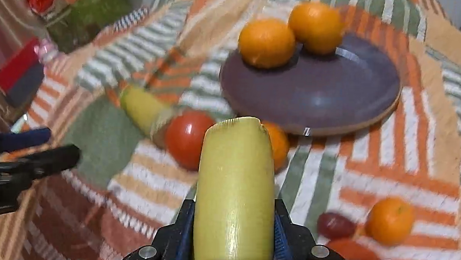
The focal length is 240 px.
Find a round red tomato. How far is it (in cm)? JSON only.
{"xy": [187, 129], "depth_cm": 18.3}
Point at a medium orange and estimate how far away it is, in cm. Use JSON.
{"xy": [266, 41], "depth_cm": 22.9}
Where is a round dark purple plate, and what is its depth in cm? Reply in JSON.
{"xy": [341, 92], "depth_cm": 20.9}
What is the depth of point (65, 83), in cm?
30.6
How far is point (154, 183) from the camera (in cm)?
19.6
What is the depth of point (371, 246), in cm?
13.0
